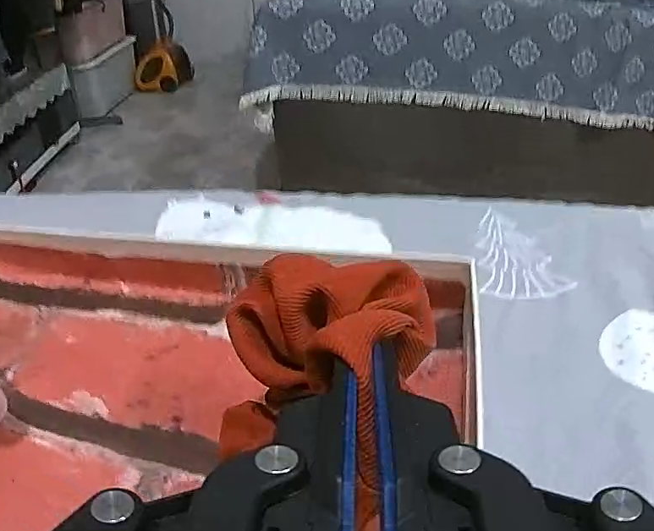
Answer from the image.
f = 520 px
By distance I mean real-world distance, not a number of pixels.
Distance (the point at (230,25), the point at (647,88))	2677 mm
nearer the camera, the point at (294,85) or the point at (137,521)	The point at (137,521)
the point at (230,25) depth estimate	3117 mm
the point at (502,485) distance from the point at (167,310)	230 mm
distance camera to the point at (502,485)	70 mm
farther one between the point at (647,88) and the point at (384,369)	The point at (647,88)
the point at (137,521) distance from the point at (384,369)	58 mm
